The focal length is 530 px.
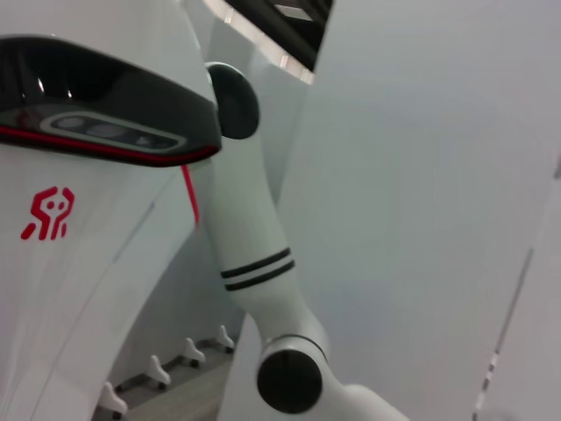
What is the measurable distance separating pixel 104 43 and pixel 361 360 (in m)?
0.70

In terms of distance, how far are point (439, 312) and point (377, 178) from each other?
21.9cm

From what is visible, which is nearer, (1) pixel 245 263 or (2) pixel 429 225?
(1) pixel 245 263

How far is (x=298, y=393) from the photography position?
0.49 metres

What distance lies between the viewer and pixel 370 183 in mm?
822

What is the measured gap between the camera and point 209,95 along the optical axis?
0.935 ft

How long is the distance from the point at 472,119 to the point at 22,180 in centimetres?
65.9

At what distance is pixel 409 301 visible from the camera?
0.80m

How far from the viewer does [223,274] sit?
0.51m

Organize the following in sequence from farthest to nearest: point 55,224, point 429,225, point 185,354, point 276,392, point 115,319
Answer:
1. point 185,354
2. point 429,225
3. point 276,392
4. point 115,319
5. point 55,224

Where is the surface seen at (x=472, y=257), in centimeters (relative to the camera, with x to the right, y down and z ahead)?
(26.6, 6.5, 76.1)

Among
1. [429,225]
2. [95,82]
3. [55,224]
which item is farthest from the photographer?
[429,225]

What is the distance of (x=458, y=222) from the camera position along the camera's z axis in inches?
30.30

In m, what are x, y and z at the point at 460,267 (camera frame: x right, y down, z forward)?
(0.251, 0.079, 0.767)

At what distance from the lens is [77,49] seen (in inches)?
7.99

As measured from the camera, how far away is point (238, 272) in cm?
50.1

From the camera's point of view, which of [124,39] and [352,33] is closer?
[124,39]

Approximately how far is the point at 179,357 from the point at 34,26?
10.213 ft

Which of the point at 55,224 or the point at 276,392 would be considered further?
the point at 276,392

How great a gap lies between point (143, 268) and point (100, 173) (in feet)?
0.35

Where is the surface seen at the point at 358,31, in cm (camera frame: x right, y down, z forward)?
(11.2, -28.2, 83.4)

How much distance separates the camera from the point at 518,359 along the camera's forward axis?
0.73 metres

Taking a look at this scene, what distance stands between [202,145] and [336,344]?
2.021 feet
